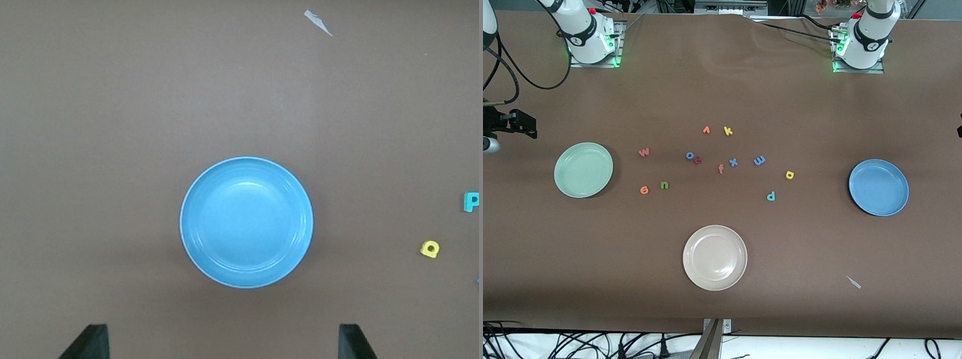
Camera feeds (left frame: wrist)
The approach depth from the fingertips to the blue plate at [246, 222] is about four hundred thirty-two millimetres.
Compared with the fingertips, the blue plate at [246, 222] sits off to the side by five millimetres to the right.
